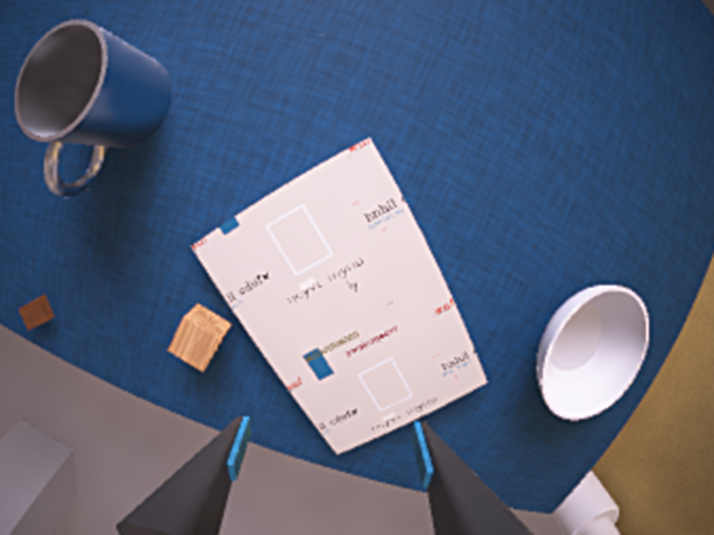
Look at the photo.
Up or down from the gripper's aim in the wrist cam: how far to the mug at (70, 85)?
Up by 18.0 cm

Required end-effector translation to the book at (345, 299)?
Right by 0.7 cm / up by 1.1 cm / forward by 12.5 cm

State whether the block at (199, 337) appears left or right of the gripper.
Left

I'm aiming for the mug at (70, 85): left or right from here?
Left

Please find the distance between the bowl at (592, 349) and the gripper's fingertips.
28.1 cm

